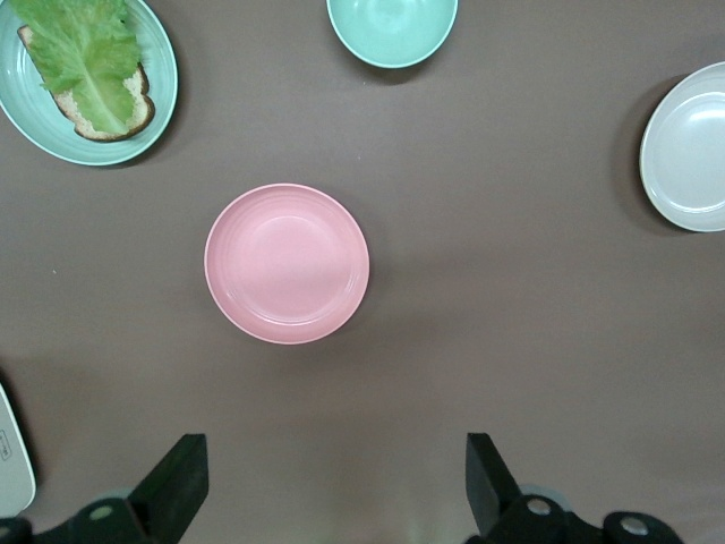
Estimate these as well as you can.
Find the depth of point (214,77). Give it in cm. 50.3 cm.
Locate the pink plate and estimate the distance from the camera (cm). (286,262), 55.2 cm
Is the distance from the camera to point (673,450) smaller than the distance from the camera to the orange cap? No orange cap in this image.
